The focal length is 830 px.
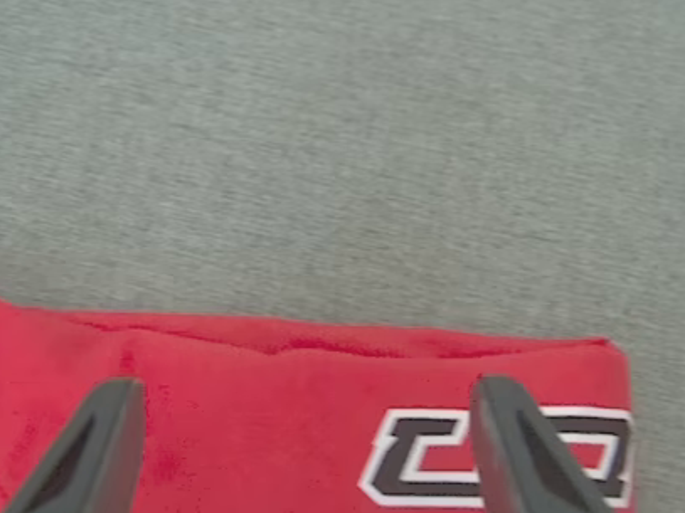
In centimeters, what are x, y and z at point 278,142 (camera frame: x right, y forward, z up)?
(-1.9, 24.5, 3.3)

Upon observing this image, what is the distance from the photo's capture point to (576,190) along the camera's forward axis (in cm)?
24.2

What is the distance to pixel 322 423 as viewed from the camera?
194mm

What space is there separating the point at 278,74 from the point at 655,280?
0.411 feet

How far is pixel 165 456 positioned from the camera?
0.637 feet

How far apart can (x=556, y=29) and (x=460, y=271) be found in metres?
0.087

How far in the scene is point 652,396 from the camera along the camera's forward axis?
0.221 m

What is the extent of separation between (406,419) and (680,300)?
9.2cm

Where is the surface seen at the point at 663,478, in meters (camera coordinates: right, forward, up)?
(0.085, 0.215, -0.059)

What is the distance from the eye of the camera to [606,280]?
0.232 meters

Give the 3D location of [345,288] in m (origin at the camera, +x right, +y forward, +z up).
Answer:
(0.001, 0.229, -0.009)

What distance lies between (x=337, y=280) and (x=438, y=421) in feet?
0.185

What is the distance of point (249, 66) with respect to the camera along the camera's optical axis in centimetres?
25.4

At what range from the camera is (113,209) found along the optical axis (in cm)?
23.7

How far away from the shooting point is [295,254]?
0.233 metres

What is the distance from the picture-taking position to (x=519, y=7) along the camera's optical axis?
10.45 inches

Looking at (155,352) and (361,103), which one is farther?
(361,103)

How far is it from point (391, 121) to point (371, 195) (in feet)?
0.082

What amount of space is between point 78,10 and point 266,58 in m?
0.062
